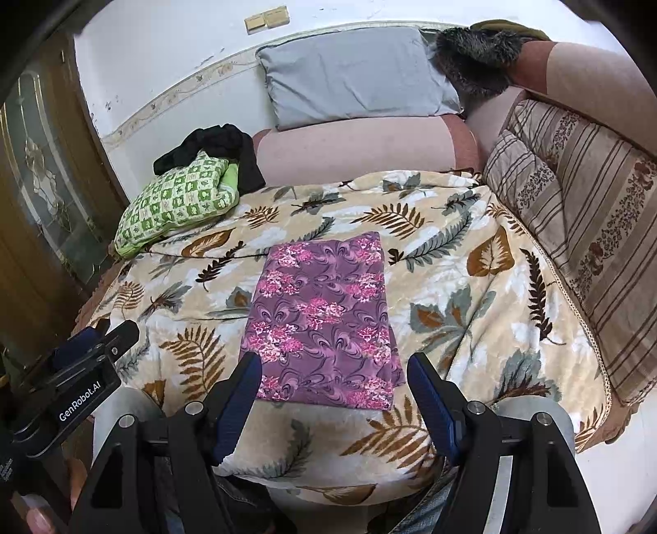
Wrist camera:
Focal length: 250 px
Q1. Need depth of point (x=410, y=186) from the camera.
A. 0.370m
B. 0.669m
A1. B.

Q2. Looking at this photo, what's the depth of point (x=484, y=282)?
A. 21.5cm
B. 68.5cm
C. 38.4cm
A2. C.

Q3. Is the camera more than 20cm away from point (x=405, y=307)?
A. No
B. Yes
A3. B.

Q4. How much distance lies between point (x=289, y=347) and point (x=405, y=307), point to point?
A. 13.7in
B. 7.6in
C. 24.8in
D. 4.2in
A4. B.

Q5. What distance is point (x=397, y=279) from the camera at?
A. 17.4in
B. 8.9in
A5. A.

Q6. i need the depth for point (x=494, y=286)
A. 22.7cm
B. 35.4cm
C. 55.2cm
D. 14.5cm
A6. B.

